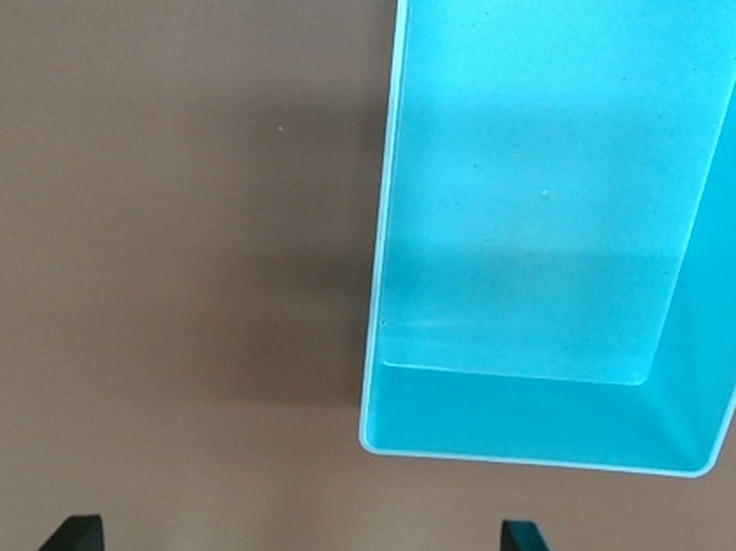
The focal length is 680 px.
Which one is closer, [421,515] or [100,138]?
[100,138]

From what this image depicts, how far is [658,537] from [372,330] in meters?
0.379

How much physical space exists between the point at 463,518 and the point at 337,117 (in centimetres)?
36.7

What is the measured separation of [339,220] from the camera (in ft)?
1.616

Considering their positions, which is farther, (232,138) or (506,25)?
(232,138)

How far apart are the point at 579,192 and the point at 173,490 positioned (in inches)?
16.64

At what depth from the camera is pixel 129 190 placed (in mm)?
485

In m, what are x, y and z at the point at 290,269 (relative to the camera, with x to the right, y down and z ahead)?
(-0.059, -0.004, 0.507)

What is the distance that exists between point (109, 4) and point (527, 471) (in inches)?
18.95

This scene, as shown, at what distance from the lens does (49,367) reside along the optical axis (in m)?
0.543

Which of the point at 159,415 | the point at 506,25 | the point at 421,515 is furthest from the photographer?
the point at 421,515

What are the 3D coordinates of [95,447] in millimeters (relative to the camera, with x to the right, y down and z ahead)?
(-236, 149, 573)

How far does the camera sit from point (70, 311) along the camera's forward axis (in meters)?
0.523

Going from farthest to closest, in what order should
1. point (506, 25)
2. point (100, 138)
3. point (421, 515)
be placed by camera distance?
point (421, 515) → point (100, 138) → point (506, 25)

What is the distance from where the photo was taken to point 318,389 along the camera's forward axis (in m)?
0.548

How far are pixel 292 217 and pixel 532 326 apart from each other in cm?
20.3

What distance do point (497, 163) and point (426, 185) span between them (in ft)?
0.170

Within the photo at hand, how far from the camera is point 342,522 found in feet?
1.973

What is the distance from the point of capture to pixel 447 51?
0.447 metres

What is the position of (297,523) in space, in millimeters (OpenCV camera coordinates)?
(-64, 225, 603)

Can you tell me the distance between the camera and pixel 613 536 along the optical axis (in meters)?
0.604

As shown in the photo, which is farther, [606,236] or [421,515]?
[421,515]

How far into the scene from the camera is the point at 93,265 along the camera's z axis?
0.508m
